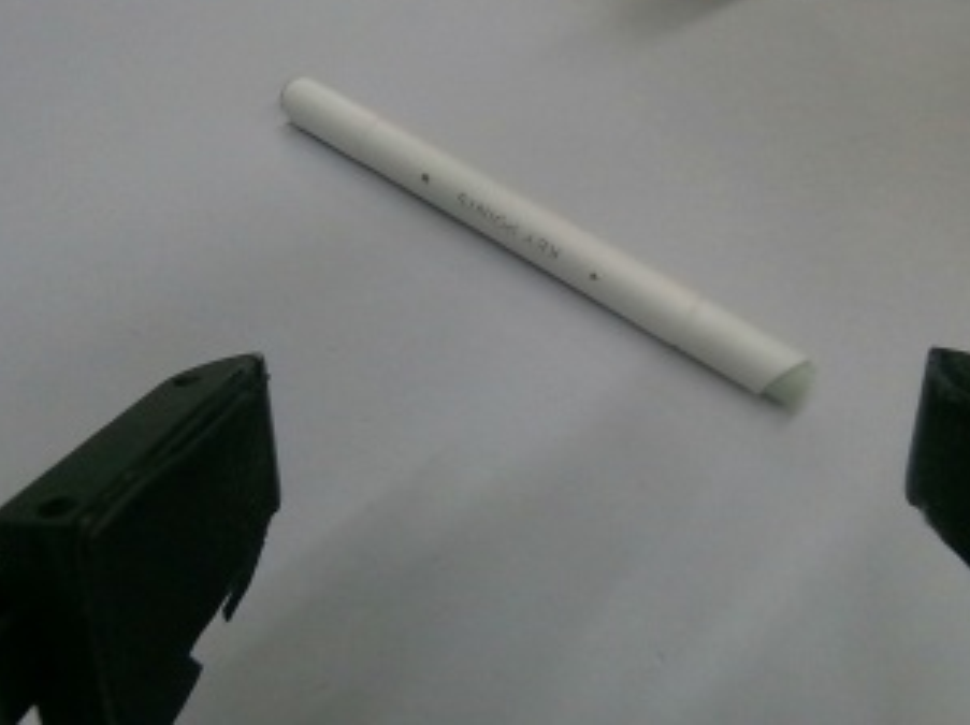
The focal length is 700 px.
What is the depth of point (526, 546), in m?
0.129
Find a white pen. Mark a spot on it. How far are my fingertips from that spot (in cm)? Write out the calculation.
Where the fingertips would meet: at (579, 385), depth ≈ 11.4 cm
White pen: at (546, 243), depth ≈ 15.9 cm
Ahead = object depth - fingertip depth = 15.9 - 11.4 = 4.5 cm
Right of the fingertips ≈ -0.4 cm
Down from the fingertips ≈ -2.9 cm
Total distance = √(ahead² + right² + down²) = √(4.5² + (-0.4)² + (-2.9)²) = 5.4 cm
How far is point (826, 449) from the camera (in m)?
0.149
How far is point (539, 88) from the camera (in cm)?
20.8
